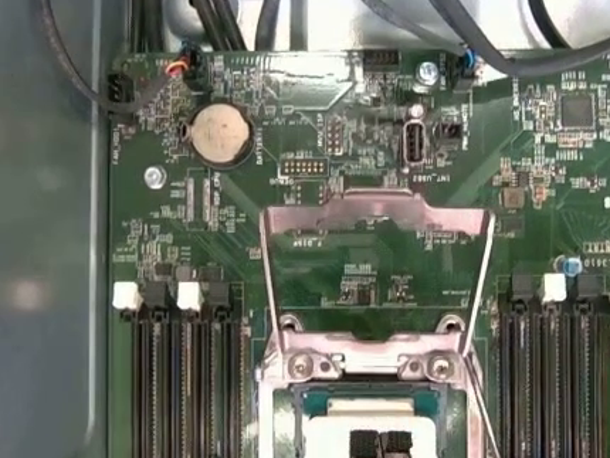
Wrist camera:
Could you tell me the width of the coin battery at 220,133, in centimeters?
2.4 cm, roughly.
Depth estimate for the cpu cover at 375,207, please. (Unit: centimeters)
I'd say 19.3 cm.
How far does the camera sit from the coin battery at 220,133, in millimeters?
189 mm or so.
